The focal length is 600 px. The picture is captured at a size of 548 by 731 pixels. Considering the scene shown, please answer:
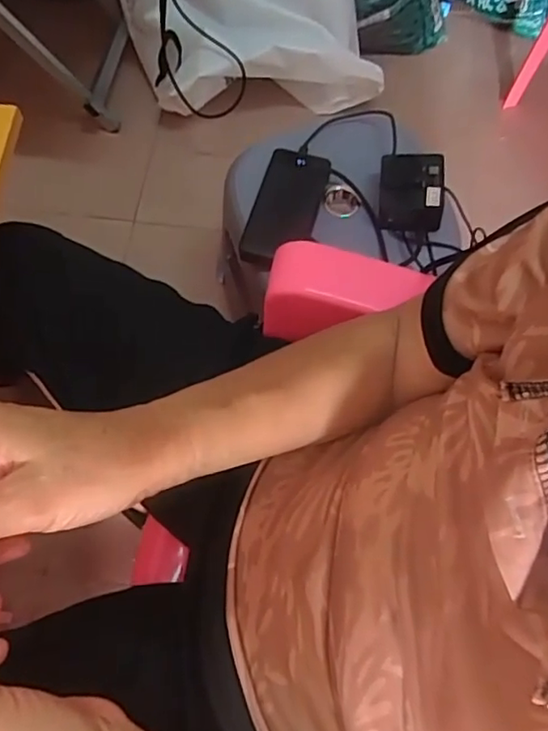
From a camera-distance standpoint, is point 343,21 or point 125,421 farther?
point 343,21

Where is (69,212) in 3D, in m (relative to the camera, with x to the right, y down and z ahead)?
(-0.361, -0.270, 1.061)

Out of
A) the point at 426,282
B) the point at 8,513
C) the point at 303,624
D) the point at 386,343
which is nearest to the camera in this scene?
the point at 8,513

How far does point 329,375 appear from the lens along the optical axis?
1.211 ft

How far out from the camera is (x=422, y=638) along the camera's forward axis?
27.7cm

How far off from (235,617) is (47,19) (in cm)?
115.5

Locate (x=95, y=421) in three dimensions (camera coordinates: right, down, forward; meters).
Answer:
(-0.082, 0.026, 0.277)

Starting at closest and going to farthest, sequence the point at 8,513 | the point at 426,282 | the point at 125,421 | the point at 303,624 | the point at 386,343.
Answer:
the point at 8,513 → the point at 125,421 → the point at 303,624 → the point at 386,343 → the point at 426,282

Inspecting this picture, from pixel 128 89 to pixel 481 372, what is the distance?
1.040 meters

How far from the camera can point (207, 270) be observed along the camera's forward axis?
1.055 meters

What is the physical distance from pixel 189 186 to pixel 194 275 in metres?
0.172

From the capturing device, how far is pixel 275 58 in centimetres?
97.9

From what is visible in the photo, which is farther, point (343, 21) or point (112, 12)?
point (112, 12)

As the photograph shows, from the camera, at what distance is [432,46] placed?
1.138 metres

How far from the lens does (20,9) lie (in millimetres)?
1072

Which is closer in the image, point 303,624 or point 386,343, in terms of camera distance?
point 303,624

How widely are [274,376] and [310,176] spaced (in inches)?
16.81

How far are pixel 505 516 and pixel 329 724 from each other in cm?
17.4

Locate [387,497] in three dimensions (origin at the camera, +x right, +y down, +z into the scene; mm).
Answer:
(62, 72, 329)

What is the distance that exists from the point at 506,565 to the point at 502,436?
0.053 meters

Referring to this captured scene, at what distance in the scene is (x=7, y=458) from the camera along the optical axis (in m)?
0.261

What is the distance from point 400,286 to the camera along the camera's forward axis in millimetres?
470

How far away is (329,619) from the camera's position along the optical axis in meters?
0.331
